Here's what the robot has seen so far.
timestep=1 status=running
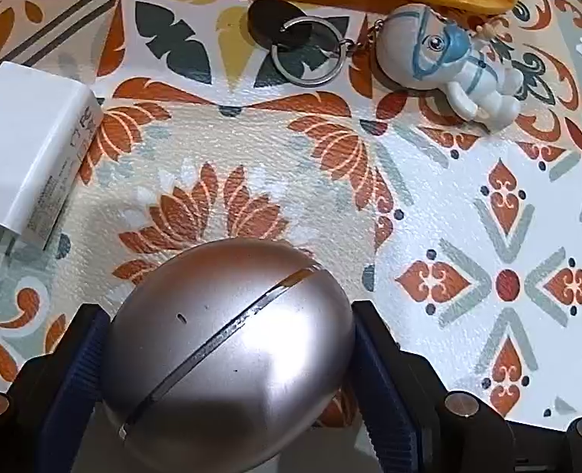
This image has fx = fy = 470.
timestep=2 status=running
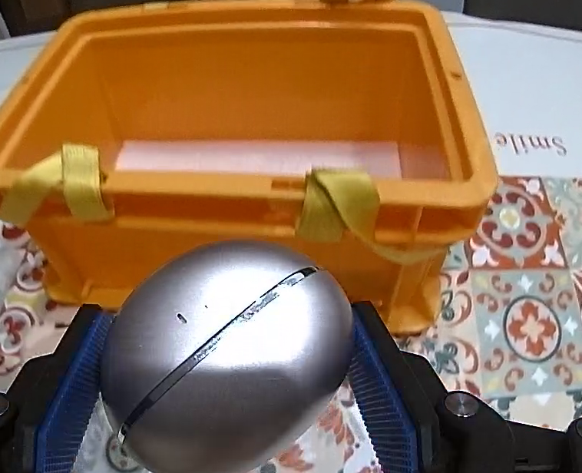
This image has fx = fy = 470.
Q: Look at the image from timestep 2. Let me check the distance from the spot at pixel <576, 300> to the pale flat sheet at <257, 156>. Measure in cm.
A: Roughly 29.7 centimeters.
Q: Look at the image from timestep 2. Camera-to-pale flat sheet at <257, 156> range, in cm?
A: Roughly 40.8 centimeters.
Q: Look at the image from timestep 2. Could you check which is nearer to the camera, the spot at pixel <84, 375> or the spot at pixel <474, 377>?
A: The spot at pixel <84, 375>.
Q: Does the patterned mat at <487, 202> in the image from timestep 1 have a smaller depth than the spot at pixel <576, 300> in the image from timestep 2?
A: Yes.
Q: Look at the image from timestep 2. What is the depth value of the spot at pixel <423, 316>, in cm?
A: Roughly 30.8 centimeters.
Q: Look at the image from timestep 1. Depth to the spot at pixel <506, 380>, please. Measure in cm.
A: Roughly 13.2 centimeters.
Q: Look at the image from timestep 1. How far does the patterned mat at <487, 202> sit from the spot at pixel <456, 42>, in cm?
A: Roughly 5.1 centimeters.
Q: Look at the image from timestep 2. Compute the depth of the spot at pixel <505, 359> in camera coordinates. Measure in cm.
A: Roughly 30.4 centimeters.
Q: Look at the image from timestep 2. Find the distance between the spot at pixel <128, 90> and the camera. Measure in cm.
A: Roughly 37.6 centimeters.
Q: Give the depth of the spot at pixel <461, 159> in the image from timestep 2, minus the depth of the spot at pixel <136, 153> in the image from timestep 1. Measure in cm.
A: 9.3 centimeters.
